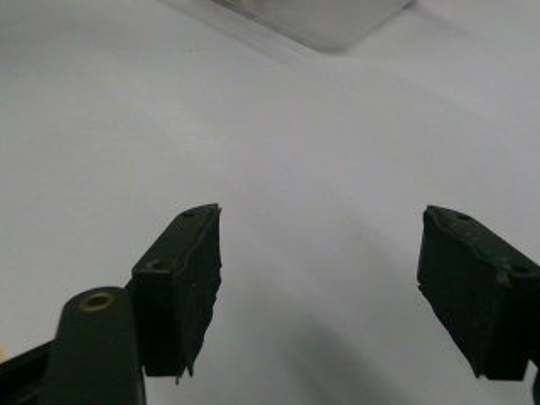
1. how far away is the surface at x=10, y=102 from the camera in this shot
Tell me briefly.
About 217 mm from the camera.
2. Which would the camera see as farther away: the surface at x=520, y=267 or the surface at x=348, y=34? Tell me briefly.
The more distant is the surface at x=348, y=34.
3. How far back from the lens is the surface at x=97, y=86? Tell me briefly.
225 mm or so.
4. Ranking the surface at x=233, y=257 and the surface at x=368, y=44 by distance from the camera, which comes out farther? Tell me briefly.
the surface at x=368, y=44
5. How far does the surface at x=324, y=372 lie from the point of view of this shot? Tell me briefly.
Looks like 129 mm.
